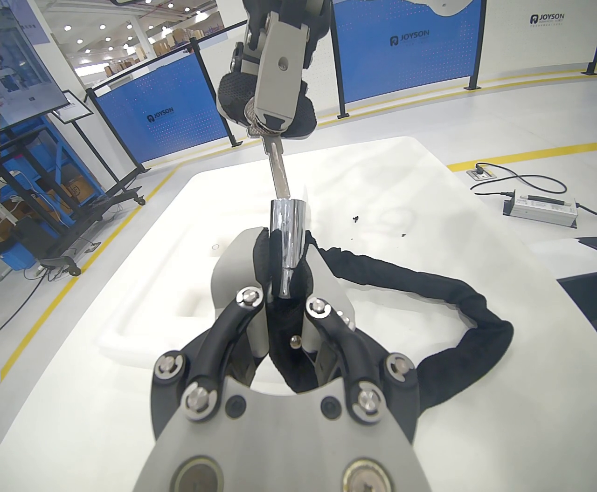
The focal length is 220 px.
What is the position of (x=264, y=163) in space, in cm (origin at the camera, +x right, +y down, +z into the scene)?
(-5.6, -23.3, 59.3)

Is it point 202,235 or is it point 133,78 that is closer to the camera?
point 202,235

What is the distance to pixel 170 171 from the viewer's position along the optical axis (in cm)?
296.5

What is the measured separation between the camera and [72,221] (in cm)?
214.3

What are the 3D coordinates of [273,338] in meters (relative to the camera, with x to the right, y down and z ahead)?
(-0.006, 0.044, 0.110)

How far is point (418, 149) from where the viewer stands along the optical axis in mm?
472

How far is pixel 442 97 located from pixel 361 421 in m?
3.496

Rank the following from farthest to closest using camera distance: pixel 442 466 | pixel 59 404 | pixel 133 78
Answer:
pixel 133 78 > pixel 59 404 > pixel 442 466

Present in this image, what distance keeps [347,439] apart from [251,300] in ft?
0.173

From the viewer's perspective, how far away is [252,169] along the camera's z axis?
577 millimetres

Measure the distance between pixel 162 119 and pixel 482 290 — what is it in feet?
11.852

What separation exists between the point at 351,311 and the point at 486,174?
183.1cm

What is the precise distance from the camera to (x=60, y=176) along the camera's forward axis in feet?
7.220

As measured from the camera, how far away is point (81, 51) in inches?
105.71

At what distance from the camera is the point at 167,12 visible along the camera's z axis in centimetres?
273.6

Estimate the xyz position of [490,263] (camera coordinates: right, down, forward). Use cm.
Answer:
(23.1, 1.5, 24.0)

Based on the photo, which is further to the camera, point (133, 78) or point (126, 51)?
point (126, 51)

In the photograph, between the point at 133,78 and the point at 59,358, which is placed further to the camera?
the point at 133,78

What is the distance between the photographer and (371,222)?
337 mm

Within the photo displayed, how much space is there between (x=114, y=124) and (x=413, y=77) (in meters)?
3.790

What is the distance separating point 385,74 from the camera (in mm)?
2374

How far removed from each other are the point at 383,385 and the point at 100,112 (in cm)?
408.1

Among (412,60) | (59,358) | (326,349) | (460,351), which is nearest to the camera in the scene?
(326,349)
